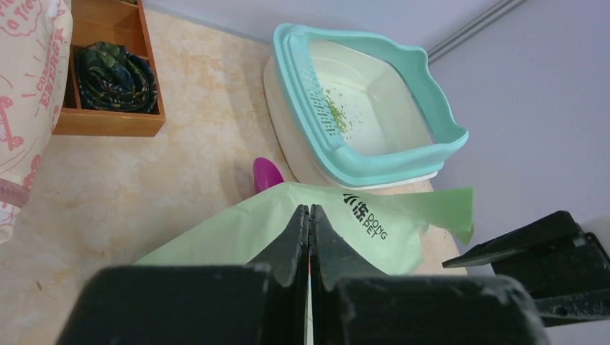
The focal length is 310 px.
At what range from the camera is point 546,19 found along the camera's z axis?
0.773 m

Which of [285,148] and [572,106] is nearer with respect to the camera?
[285,148]

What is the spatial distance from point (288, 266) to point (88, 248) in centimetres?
33.7

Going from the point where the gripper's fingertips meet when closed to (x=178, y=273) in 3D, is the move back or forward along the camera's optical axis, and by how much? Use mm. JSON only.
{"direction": "back", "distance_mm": 116}

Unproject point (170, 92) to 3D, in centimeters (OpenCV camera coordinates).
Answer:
(-20.6, -11.9, 45.8)

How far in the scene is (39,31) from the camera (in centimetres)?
24.4

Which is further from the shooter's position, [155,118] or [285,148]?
[285,148]

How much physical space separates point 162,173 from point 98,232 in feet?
0.336

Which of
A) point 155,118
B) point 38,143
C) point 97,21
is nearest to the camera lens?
point 38,143

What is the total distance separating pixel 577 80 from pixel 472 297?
968 millimetres

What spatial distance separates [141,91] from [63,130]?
0.091 m

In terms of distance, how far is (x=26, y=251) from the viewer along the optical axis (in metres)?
0.290

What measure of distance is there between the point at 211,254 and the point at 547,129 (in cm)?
87.6

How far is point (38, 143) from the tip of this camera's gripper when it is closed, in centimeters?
25.7

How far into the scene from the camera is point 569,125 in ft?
2.457

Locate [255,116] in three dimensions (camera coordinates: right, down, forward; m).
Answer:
(-0.098, -0.100, 0.553)

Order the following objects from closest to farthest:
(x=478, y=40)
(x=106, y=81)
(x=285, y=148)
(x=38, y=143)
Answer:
(x=38, y=143)
(x=106, y=81)
(x=285, y=148)
(x=478, y=40)

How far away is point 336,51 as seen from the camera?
67.5cm

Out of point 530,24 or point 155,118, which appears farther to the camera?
point 530,24

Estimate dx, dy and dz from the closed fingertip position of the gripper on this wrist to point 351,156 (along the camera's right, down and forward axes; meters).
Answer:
(0.063, -0.044, 0.325)

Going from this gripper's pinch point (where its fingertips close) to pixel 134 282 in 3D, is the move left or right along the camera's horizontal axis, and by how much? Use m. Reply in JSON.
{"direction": "left", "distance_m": 0.018}

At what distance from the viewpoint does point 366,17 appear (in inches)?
28.30

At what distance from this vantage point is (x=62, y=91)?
0.286m

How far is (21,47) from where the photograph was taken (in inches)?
9.13

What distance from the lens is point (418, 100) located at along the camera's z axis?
0.817 m

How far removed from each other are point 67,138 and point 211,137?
180 millimetres

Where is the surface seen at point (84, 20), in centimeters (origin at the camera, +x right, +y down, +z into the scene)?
(-29.9, -20.2, 40.7)
